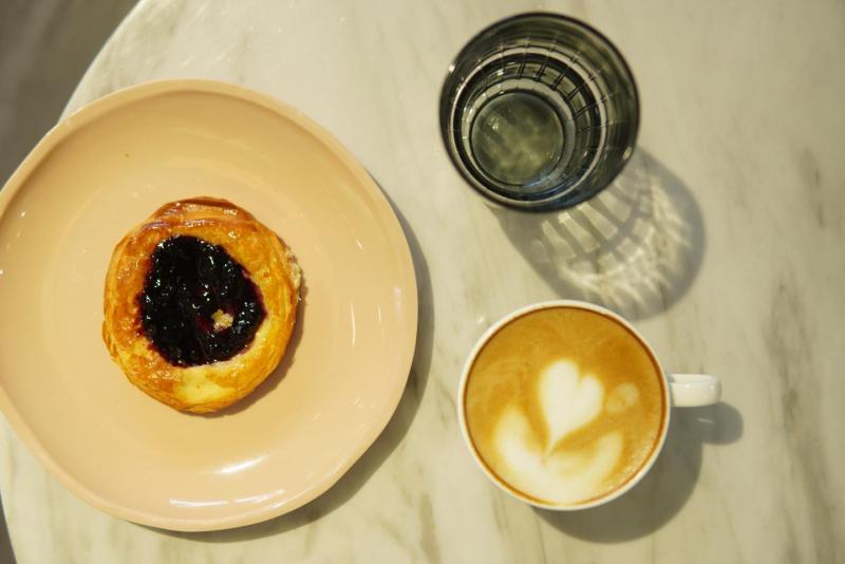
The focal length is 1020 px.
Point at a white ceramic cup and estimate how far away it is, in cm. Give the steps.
Location: (671, 397)
Edge pixels: (457, 406), (719, 395)
Size in pixels = √((719 - 457)² + (406 - 395)²) = 262 px
True size ≈ 11.3 cm
Distance = focal length × true size / size in pixels = 1020 × 11.3 / 262 = 44.0 cm
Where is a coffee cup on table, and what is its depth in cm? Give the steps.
Location: (569, 403)
Edge pixels: (457, 406), (717, 399)
Size in pixels = √((717 - 457)² + (406 - 399)²) = 260 px
True size ≈ 11.4 cm
Distance = focal length × true size / size in pixels = 1020 × 11.4 / 260 = 44.7 cm
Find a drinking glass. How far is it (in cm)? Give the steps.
Location: (539, 112)
Edge pixels: (442, 114), (638, 108)
Size in pixels = √((638 - 442)² + (114 - 108)²) = 196 px
True size ≈ 8.9 cm
Distance = focal length × true size / size in pixels = 1020 × 8.9 / 196 = 46.3 cm
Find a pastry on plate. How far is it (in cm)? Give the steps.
Location: (200, 303)
Edge pixels: (176, 407), (223, 200)
Size in pixels = √((223 - 176)² + (407 - 200)²) = 212 px
True size ≈ 9.5 cm
Distance = focal length × true size / size in pixels = 1020 × 9.5 / 212 = 45.7 cm
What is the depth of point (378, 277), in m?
0.464
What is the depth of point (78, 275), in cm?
46.6
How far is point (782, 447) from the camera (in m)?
0.488
